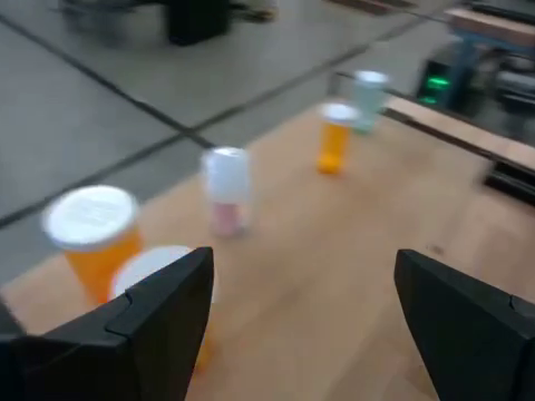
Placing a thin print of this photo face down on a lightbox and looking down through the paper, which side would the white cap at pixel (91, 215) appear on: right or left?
Right
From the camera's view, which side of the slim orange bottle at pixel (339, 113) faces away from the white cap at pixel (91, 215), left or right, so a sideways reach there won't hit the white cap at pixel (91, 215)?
Right
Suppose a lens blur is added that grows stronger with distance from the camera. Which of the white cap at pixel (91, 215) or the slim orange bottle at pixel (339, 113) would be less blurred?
The white cap
